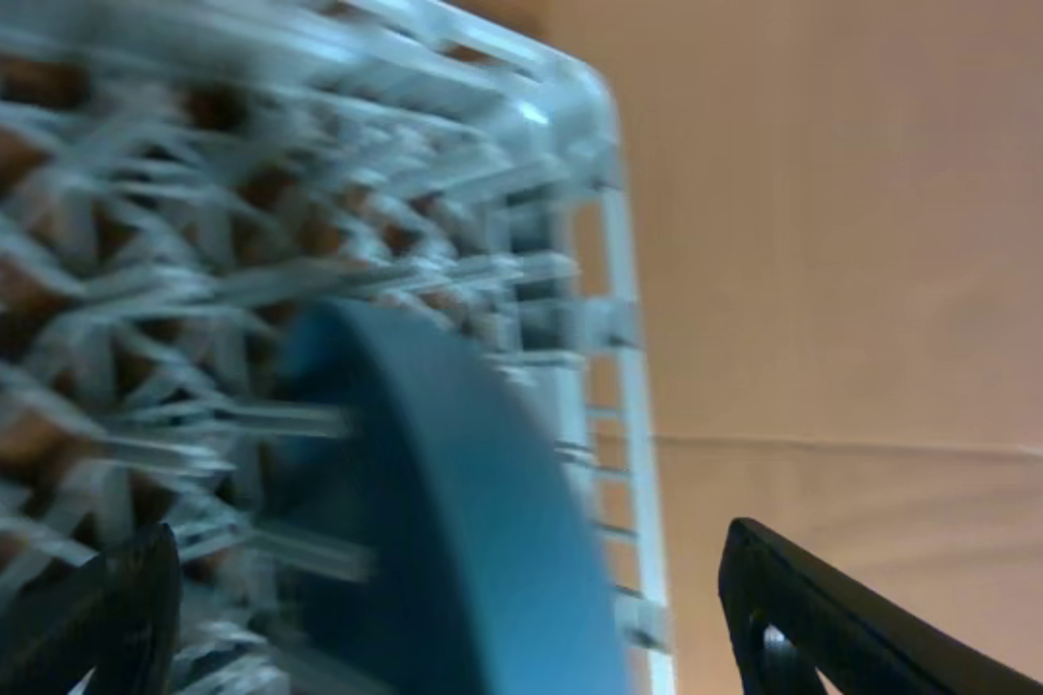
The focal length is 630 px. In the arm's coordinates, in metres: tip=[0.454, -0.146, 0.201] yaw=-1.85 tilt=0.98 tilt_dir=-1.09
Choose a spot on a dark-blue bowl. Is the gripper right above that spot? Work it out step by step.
Dark-blue bowl: at (462, 444)
Going straight down, the gripper lands at: (454, 574)
Offset right in the picture: about 0.032 m
Offset up in the picture: about 0.020 m
Picture right, in the arm's axes = (cos(yaw), sin(yaw)) = (cos(-1.85), sin(-1.85)) = (-0.276, -0.961)
Picture up, in the arm's axes = (-sin(yaw), cos(yaw)) = (0.961, -0.276)
Move = offset right * picture right + offset up * picture up = 0.032 * (-0.276, -0.961) + 0.020 * (0.961, -0.276) = (0.010, -0.036) m
New position = tip + move = (0.454, -0.146) + (0.010, -0.036) = (0.464, -0.182) m
Distance to move = sqrt(0.010^2 + (-0.036)^2) = 0.037 m
Lined up (within 0.02 m)? 0.037 >= 0.02, so no
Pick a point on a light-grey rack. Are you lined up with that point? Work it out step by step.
Light-grey rack: at (74, 251)
Going straight down, the gripper lands at: (454, 574)
Offset right in the picture: about -0.007 m
Offset up in the picture: about 0.092 m
Picture right, in the arm's axes = (cos(yaw), sin(yaw)) = (cos(-1.85), sin(-1.85)) = (-0.276, -0.961)
Picture up, in the arm's axes = (-sin(yaw), cos(yaw)) = (0.961, -0.276)
Move = offset right * picture right + offset up * picture up = -0.007 * (-0.276, -0.961) + 0.092 * (0.961, -0.276) = (0.090, -0.019) m
New position = tip + move = (0.454, -0.146) + (0.090, -0.019) = (0.544, -0.165) m
Distance to move = sqrt(0.090^2 + (-0.019)^2) = 0.092 m
Lined up (within 0.02 m)? 0.092 >= 0.02, so no
